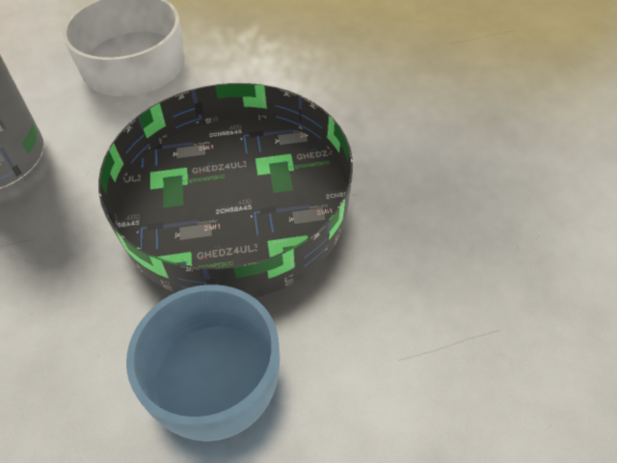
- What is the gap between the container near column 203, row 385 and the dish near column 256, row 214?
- Approximately 0.8 centimetres
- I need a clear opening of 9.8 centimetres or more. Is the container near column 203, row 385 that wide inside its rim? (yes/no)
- No
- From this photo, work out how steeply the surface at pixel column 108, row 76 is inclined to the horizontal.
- Approximately 86°
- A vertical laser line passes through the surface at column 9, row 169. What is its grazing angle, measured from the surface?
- Approximately 0°
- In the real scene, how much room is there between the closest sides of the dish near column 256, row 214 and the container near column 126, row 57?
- Approximately 5.3 centimetres
